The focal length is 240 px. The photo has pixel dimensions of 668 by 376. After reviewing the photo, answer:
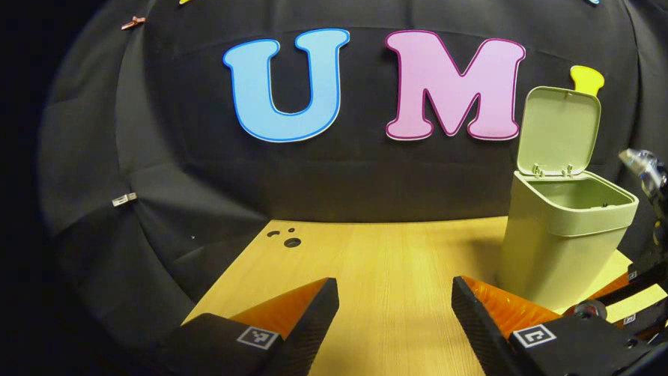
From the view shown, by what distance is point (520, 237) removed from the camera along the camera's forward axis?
0.967 ft

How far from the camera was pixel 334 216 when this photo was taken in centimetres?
69.1

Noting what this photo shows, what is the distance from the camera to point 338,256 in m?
0.591

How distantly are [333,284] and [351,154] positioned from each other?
45.9 cm

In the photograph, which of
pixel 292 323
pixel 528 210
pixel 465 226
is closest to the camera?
pixel 292 323

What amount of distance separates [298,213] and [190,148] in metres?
0.395

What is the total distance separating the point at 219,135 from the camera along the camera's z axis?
57.9 cm

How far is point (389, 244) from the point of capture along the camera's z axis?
61.4cm

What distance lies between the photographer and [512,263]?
321 millimetres

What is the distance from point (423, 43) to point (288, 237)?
67.6 centimetres

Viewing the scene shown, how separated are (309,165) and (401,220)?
315 millimetres

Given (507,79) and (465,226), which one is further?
(465,226)

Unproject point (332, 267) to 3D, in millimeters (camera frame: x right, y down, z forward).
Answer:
(-10, 216, 553)

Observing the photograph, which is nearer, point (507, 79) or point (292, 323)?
point (292, 323)

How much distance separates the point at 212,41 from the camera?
0.449 meters

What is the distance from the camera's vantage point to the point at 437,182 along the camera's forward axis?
1.907 feet

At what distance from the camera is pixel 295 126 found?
0.537 metres

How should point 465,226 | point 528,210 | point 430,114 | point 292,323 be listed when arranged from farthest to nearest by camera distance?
point 465,226 > point 430,114 > point 528,210 > point 292,323

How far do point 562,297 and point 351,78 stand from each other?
668 millimetres

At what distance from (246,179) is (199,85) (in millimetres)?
324

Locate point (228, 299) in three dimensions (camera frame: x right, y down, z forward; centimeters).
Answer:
(-25.3, 28.1, 44.7)

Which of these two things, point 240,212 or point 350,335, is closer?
point 350,335

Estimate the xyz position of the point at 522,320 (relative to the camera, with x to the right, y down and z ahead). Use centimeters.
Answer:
(7.9, 7.3, 6.7)
